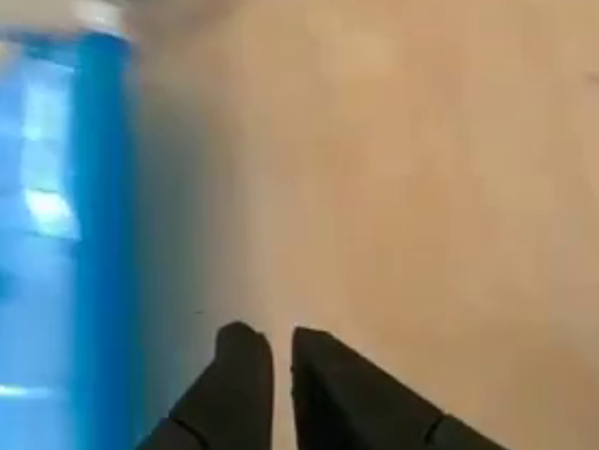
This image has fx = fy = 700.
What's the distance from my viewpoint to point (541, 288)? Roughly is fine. The depth of point (541, 288) is 14 cm.
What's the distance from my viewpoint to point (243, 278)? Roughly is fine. The depth of point (243, 278) is 18 cm.
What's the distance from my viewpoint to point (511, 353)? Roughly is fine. The depth of point (511, 353) is 14 cm.
